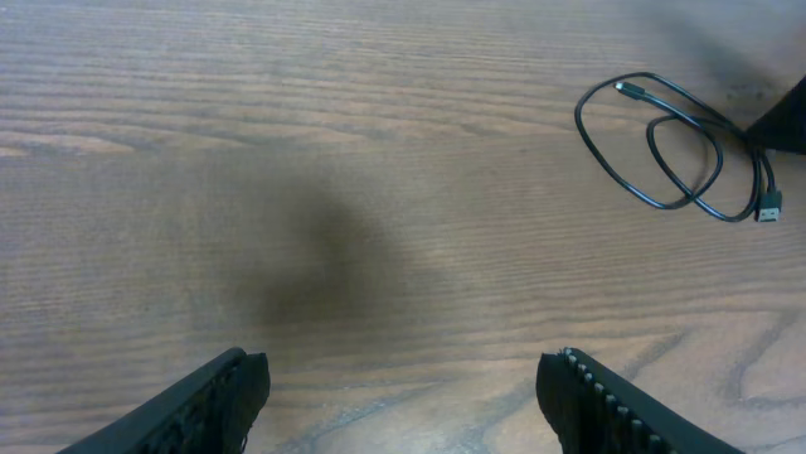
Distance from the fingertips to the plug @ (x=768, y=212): 0.411 meters.
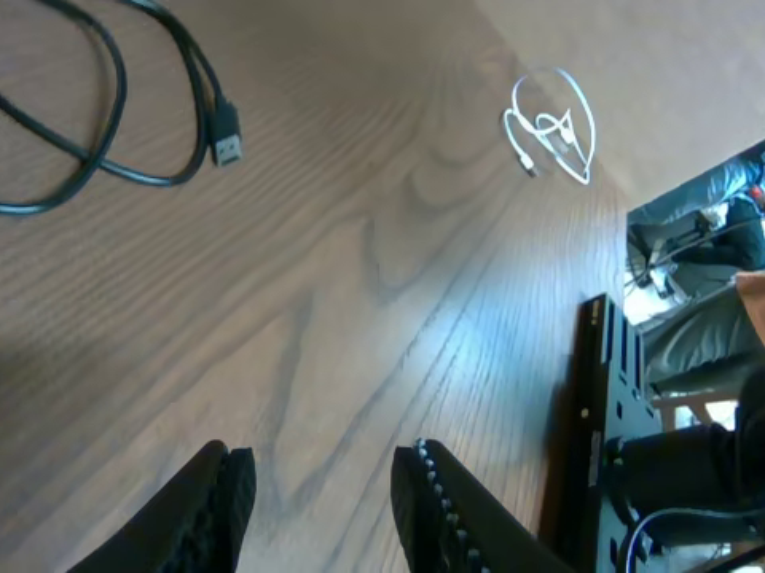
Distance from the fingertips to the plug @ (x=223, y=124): 0.214 meters.
